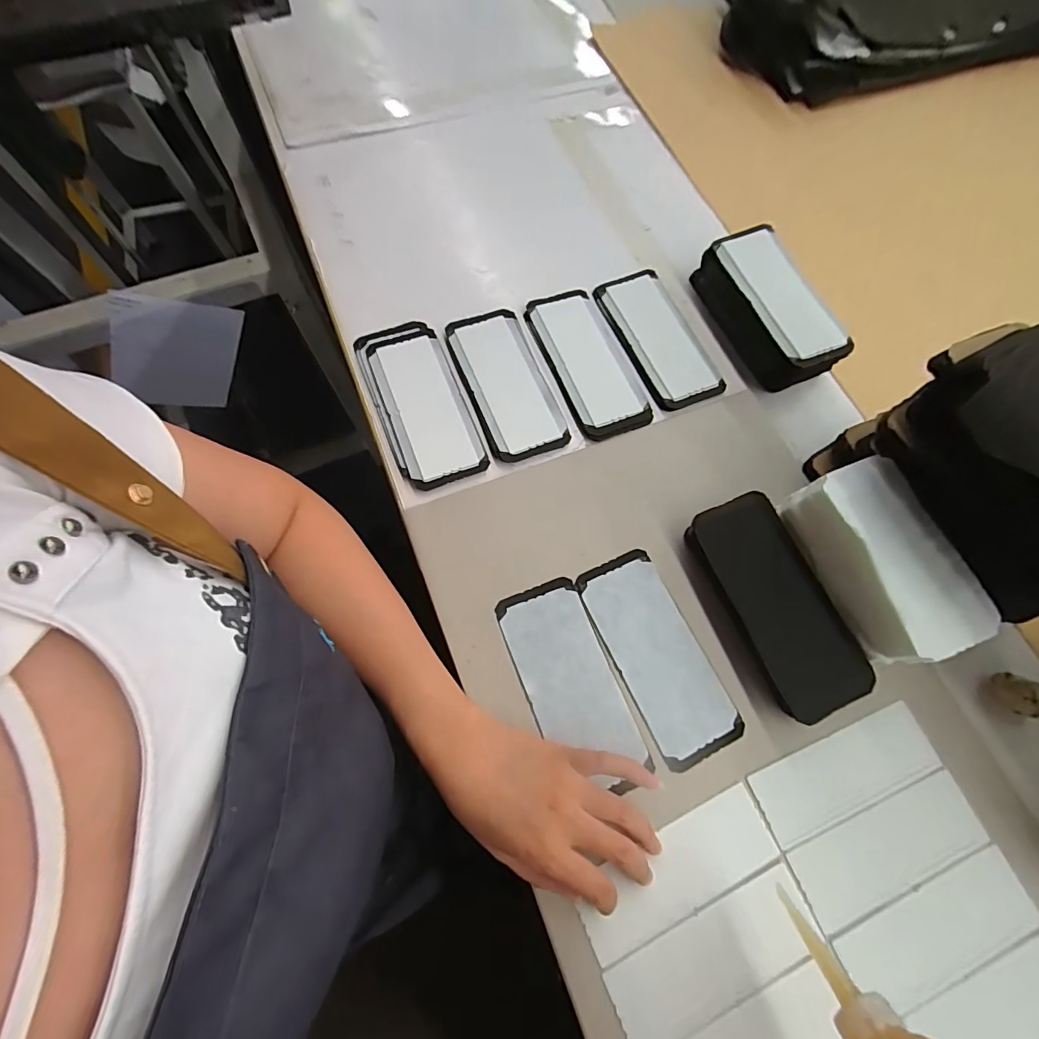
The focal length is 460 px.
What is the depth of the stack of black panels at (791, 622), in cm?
38.3
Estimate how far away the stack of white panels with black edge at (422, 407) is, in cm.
43.4
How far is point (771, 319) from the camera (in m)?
0.439
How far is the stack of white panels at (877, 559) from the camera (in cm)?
37.0
